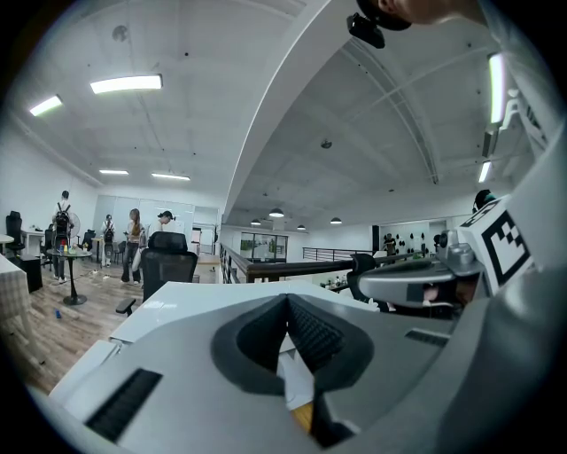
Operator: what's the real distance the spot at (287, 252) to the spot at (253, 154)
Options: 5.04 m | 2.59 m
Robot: 5.04 m
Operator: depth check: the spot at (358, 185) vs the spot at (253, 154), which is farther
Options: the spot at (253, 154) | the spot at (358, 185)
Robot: the spot at (358, 185)
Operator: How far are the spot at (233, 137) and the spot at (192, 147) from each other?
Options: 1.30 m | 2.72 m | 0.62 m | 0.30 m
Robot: 1.30 m
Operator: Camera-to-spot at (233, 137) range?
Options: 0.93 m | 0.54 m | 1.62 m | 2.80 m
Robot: 2.80 m
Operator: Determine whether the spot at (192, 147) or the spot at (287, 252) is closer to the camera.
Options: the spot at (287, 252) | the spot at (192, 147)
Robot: the spot at (192, 147)
